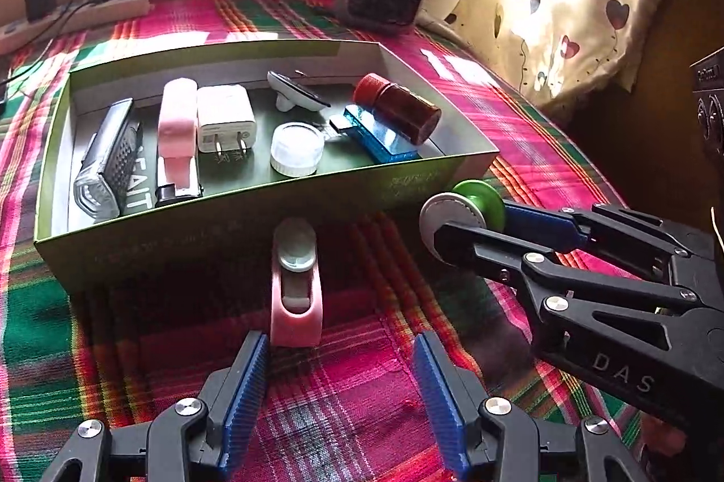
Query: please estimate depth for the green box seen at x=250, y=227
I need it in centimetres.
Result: 14.0 cm
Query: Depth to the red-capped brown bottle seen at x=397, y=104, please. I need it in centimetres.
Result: 21.4 cm
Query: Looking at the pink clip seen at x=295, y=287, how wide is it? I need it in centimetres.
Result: 1.8 cm
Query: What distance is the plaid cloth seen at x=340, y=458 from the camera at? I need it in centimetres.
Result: 10.9 cm
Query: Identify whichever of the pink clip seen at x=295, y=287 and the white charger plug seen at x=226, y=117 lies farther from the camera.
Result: the white charger plug
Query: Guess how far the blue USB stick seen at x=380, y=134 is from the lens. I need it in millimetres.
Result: 203 mm
